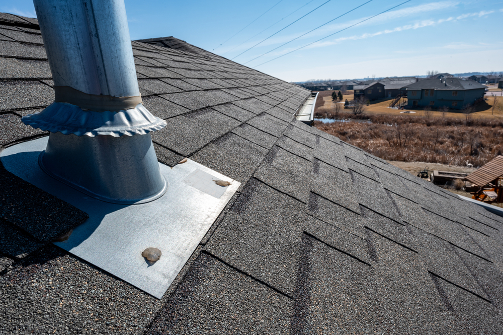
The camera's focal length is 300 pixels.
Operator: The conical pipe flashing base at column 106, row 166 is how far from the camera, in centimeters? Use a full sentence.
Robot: The conical pipe flashing base at column 106, row 166 is at a depth of 44.4 centimeters.
